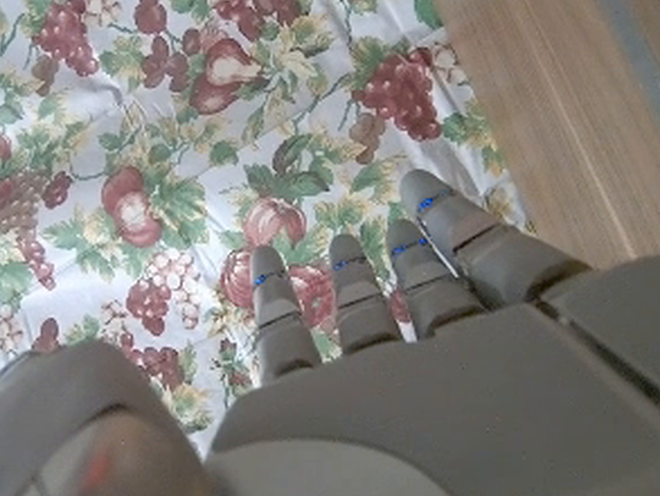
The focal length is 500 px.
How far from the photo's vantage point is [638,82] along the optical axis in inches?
10.08

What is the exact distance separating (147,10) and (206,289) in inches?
12.12

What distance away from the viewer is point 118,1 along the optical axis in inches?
21.40

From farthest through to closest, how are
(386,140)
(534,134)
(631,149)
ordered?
1. (386,140)
2. (534,134)
3. (631,149)

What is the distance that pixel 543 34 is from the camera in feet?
1.043

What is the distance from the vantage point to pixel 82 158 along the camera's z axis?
1.768 ft

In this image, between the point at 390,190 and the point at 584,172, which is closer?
the point at 584,172

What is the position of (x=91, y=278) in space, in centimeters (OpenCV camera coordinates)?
(-27.9, 3.3, 54.2)

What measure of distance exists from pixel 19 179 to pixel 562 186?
1.854 feet

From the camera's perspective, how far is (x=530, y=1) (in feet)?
1.034

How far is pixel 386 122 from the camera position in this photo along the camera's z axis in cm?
49.7

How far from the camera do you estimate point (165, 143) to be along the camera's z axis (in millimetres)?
521

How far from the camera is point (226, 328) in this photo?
1.752 ft

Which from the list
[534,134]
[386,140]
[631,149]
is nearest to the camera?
[631,149]

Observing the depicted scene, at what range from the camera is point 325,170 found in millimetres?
497

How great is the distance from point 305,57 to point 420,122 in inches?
5.32

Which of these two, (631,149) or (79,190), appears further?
(79,190)

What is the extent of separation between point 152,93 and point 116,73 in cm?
6.0

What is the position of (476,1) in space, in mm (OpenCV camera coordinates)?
(105, -170, 396)

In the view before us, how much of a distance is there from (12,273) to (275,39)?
40.1 cm

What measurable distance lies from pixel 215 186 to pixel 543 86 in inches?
11.70

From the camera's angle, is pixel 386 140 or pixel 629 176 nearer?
pixel 629 176

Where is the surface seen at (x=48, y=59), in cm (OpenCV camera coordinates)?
(-34.5, -21.3, 55.3)
